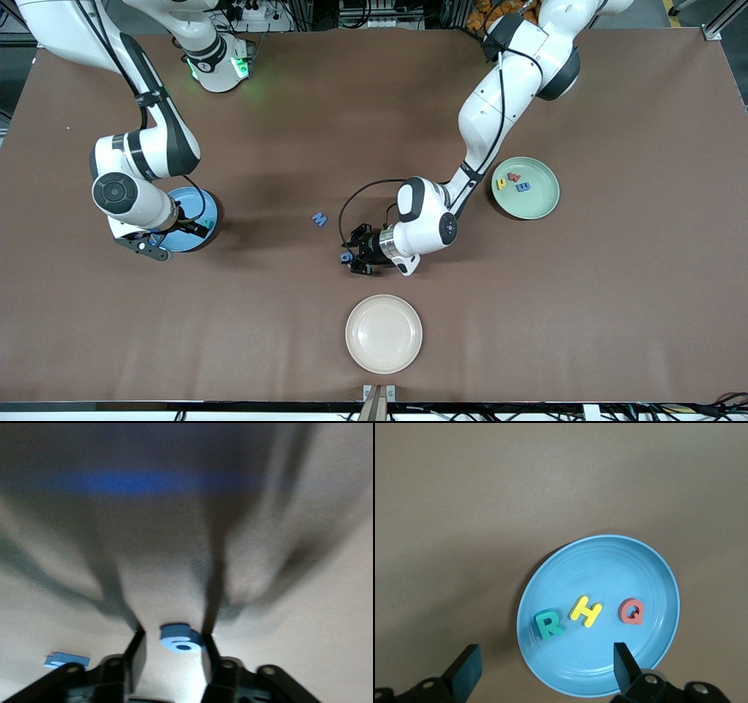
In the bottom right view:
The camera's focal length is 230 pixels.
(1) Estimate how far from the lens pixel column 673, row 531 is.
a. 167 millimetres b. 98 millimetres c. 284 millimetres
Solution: c
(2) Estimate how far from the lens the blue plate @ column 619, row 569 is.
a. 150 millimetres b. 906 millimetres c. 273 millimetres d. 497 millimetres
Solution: c
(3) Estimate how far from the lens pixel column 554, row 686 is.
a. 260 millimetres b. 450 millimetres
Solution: a
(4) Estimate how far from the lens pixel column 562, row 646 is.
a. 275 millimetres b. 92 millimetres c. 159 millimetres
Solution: a
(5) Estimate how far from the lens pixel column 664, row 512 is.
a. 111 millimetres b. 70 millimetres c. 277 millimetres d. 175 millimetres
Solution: c
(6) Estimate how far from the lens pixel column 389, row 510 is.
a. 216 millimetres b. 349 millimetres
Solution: a
